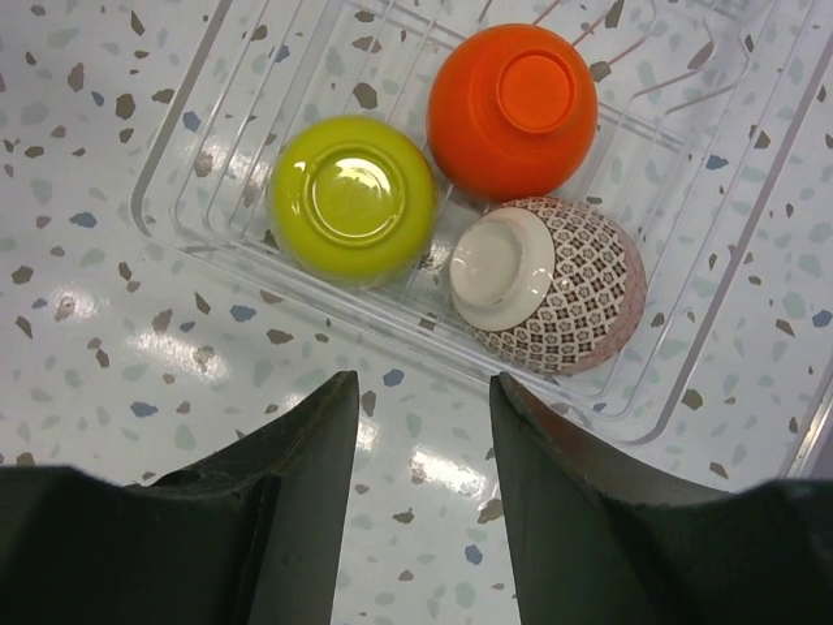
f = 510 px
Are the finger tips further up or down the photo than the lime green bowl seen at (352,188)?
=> In the photo, the finger tips appear further down.
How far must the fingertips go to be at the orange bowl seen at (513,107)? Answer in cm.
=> Looks like 20.5 centimetres.
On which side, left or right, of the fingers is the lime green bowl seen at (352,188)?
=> Looks like left.
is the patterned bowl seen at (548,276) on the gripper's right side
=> Yes
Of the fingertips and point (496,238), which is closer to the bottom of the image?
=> The fingertips are closer to the bottom edge than point (496,238).
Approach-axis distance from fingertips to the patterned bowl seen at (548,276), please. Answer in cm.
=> About 11.5 centimetres.
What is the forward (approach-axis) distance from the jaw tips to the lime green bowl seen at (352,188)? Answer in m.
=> 0.162 metres forward.
